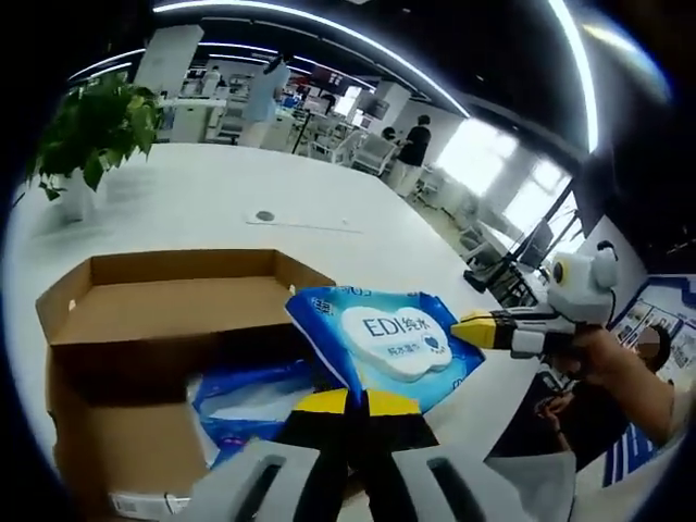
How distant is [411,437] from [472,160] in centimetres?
535.7

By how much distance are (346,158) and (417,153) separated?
1.06 meters

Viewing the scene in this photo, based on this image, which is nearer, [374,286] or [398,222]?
[374,286]

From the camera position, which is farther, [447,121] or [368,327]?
[447,121]

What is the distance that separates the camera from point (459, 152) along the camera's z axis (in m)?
4.15

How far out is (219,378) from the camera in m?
0.16

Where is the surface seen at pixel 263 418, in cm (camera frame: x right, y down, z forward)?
(-7.7, 10.9, 15.1)

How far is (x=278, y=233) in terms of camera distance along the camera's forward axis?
0.43 metres

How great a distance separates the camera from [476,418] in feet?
1.01

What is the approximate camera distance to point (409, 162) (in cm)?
296.5

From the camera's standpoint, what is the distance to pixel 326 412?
0.262 ft

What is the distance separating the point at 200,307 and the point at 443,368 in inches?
9.01

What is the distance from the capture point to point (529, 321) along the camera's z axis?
179 millimetres

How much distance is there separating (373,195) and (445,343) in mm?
796

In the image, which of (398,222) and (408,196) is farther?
(408,196)

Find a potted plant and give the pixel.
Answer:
(92,131)

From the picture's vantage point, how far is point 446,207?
4359 mm

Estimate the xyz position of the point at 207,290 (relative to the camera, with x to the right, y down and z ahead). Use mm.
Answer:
(-181, 9, 230)
